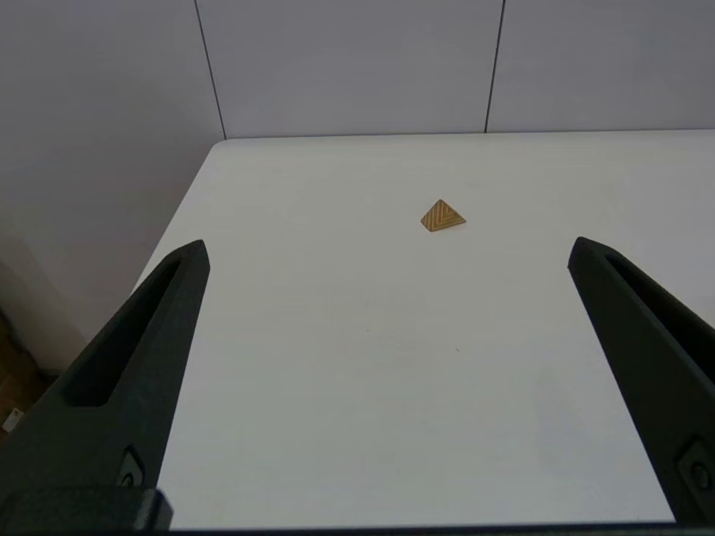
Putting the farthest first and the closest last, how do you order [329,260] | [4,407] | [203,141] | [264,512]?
[4,407] → [203,141] → [329,260] → [264,512]

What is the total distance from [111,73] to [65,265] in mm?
434

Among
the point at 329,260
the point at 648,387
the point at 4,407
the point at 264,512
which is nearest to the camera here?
the point at 648,387

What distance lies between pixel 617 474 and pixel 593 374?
8.6 cm

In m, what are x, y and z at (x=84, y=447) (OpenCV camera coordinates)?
(-0.038, 0.025, 0.066)

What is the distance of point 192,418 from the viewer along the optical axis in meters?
0.364

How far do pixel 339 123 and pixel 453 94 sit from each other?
172 mm

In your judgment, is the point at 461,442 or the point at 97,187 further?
the point at 97,187

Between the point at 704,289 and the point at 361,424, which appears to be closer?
the point at 361,424

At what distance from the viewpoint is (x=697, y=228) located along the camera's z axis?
535 mm

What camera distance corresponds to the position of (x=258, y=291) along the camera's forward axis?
47.3cm

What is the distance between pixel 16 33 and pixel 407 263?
624 mm

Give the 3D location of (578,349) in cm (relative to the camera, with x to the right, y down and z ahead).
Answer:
(18.9, 7.0, 40.7)

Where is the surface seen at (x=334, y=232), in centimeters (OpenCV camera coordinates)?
(-2.7, -4.0, 54.5)

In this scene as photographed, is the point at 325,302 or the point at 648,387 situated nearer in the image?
the point at 648,387

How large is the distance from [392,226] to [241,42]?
34.0 cm

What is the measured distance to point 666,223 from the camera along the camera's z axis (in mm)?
544

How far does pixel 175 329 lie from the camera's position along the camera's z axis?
9.5cm

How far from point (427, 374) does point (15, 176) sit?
798 mm

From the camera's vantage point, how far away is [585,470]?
326 mm

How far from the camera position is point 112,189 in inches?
32.09

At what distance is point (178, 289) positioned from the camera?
0.099m

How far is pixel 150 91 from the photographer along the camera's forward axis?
0.701 meters
